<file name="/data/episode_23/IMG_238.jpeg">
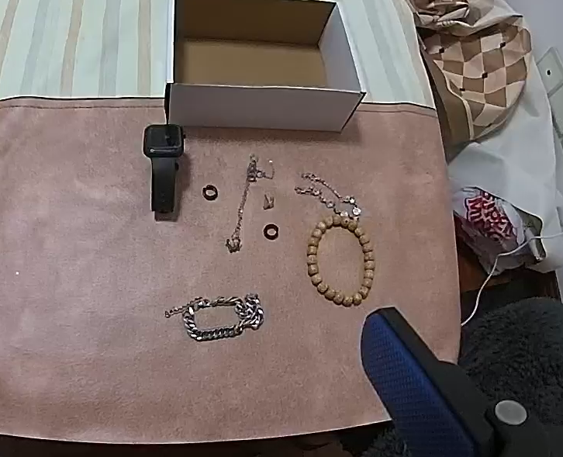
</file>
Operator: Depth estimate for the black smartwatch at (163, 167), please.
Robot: 38.1 cm
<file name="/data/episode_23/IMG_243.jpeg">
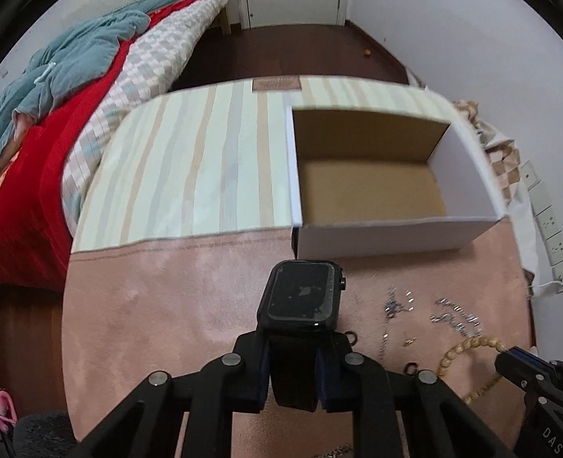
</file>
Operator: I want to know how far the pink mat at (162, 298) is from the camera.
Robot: 19.9 cm
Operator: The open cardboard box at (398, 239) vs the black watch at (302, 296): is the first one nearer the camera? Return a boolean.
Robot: false
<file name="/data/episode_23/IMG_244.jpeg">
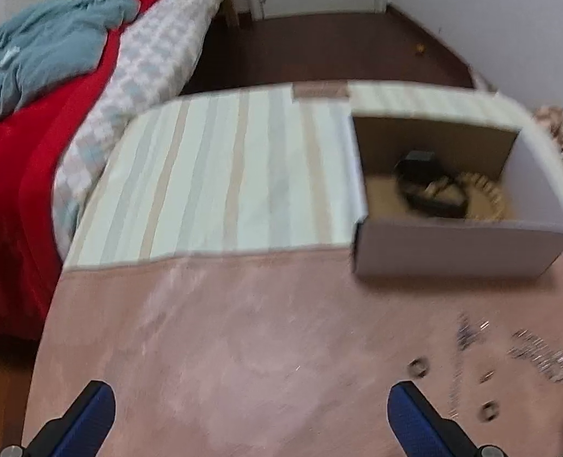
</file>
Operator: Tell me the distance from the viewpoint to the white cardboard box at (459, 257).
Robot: 22.0 cm
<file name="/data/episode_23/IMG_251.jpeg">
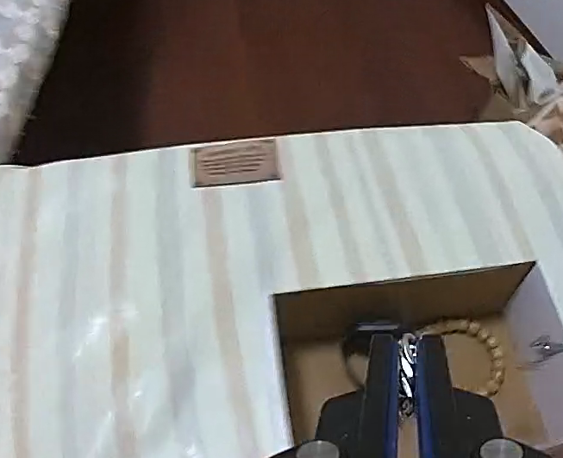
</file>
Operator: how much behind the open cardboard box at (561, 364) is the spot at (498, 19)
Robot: 66.6 cm
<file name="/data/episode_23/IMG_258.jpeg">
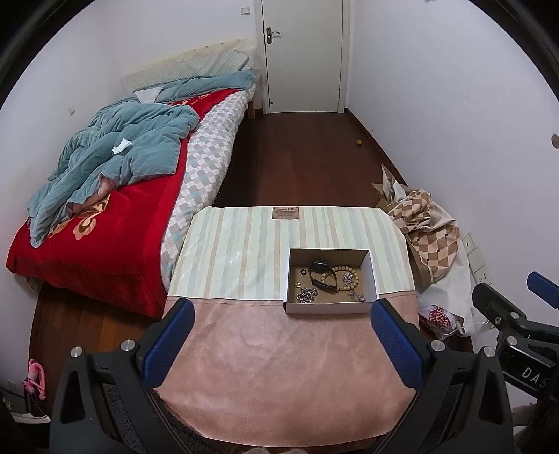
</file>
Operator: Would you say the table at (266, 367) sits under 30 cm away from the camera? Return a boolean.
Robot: false
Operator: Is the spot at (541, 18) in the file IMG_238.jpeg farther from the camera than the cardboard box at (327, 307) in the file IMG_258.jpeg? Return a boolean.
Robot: true
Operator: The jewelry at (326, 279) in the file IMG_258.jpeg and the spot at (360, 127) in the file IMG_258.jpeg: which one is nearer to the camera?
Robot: the jewelry at (326, 279) in the file IMG_258.jpeg
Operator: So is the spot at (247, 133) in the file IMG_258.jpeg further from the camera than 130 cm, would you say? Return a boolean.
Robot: true
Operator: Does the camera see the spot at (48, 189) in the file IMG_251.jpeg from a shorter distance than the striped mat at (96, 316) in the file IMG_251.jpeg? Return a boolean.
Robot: false
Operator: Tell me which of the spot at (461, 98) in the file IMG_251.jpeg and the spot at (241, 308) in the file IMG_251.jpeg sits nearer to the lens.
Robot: the spot at (241, 308) in the file IMG_251.jpeg
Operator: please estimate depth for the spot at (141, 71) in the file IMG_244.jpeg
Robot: 54.3 cm
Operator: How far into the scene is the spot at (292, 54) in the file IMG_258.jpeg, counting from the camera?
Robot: 159.1 cm
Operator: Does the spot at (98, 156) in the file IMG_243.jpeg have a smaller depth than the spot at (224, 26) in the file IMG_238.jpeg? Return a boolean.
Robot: true
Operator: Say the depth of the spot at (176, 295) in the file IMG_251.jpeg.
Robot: 38.3 cm
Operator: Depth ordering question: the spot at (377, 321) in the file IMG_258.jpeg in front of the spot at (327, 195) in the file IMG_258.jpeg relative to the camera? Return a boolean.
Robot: true
